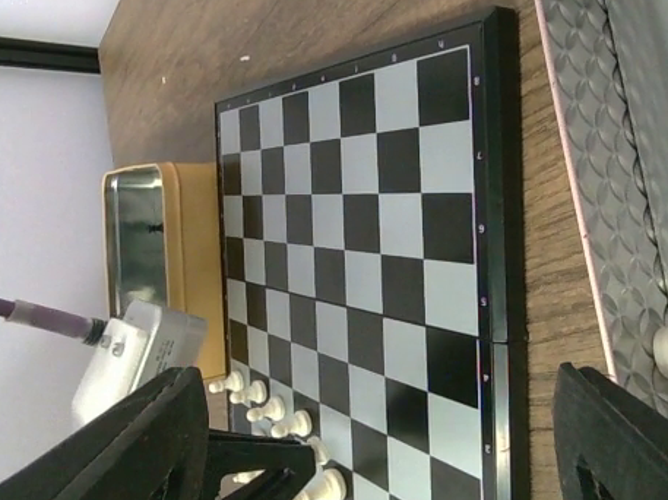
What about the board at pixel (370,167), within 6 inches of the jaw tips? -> No.
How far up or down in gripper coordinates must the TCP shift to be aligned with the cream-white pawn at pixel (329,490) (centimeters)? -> Down 22.2 centimeters.
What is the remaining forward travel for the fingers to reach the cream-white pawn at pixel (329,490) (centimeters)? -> 15.4 centimeters.
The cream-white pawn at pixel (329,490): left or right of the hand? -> Left.
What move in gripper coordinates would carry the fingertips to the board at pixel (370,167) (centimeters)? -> Left 0.4 centimeters; down 4.2 centimeters; forward 20.9 centimeters.
